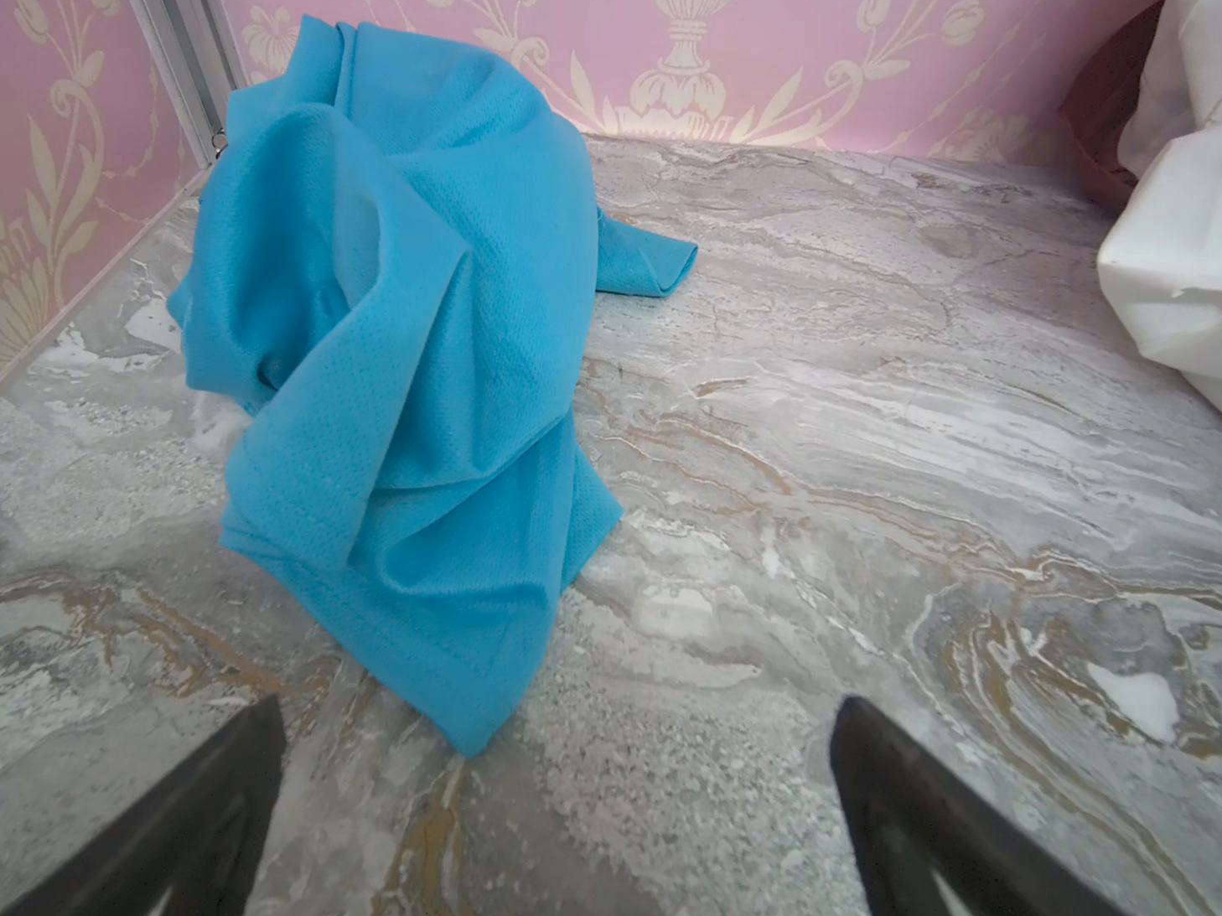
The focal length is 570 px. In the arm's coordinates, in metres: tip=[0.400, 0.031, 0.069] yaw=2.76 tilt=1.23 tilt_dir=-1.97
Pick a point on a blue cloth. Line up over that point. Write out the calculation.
Blue cloth: at (409, 246)
Where the gripper would land: (541, 810)
Gap right in the picture: about -0.034 m
Gap up in the picture: about 0.089 m
Picture right, in the arm's axes = (cos(yaw), sin(yaw)) = (cos(2.76), sin(2.76)) = (-0.928, 0.372)
Picture up, in the arm's axes = (-sin(yaw), cos(yaw)) = (-0.372, -0.928)
Move = gap right * picture right + gap up * picture up = -0.034 * (-0.928, 0.372) + 0.089 * (-0.372, -0.928) = (-0.002, -0.095) m
Goal = tip + move = (0.400, 0.031) + (-0.002, -0.095) = (0.398, -0.064) m
Length of the move = sqrt((-0.002)^2 + (-0.095)^2) = 0.095 m
Lined up before moving (within 0.02 m)? 0.095 >= 0.02, so no
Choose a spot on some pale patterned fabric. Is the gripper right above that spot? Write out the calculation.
Pale patterned fabric: at (907, 33)
Where the gripper would land: (541, 810)
Gap right in the picture: about 0.224 m
Gap up in the picture: about 0.369 m
Picture right, in the arm's axes = (cos(yaw), sin(yaw)) = (cos(2.76), sin(2.76)) = (-0.928, 0.372)
Picture up, in the arm's axes = (-sin(yaw), cos(yaw)) = (-0.372, -0.928)
Move = gap right * picture right + gap up * picture up = 0.224 * (-0.928, 0.372) + 0.369 * (-0.372, -0.928) = (-0.345, -0.259) m
Goal = tip + move = (0.400, 0.031) + (-0.345, -0.259) = (0.055, -0.228) m
Length of the move = sqrt((-0.345)^2 + (-0.259)^2) = 0.431 m
Lined up (within 0.02 m)? 0.431 >= 0.02, so no
